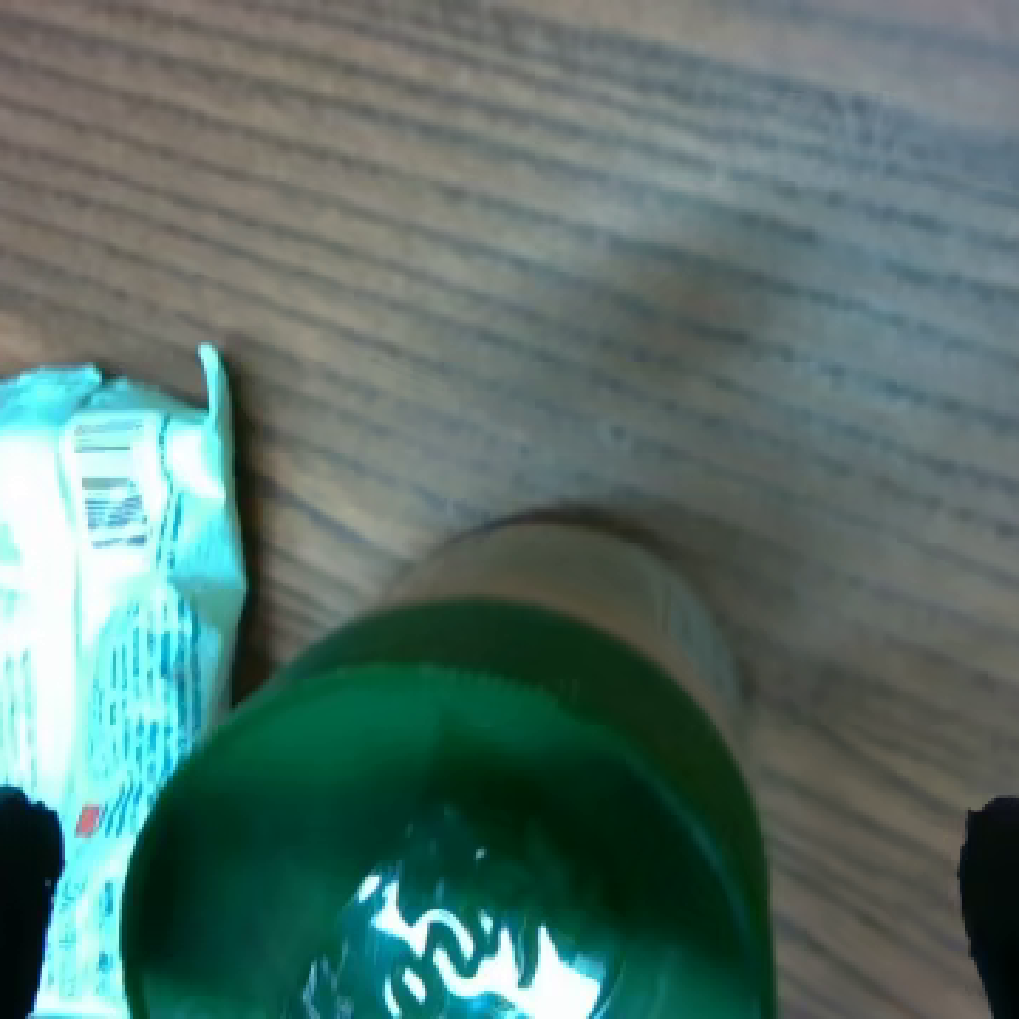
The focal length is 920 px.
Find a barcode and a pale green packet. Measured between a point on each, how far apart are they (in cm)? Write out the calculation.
Barcode: pixel (103, 440), depth ≈ 15.6 cm
Pale green packet: pixel (29, 491), depth ≈ 15.9 cm
Offset in the image plane ≈ 1.7 cm
Depth offset = 15.9 − 15.6 = 0.3 cm
Total distance = √(offset in the image plane² + depth offset²) = √(1.7² + 0.3²) = 1.7 cm
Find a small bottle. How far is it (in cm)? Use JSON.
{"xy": [451, 839], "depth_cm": 8.3}
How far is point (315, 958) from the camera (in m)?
0.087
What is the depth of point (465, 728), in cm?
8.1
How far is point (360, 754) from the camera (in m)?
0.083
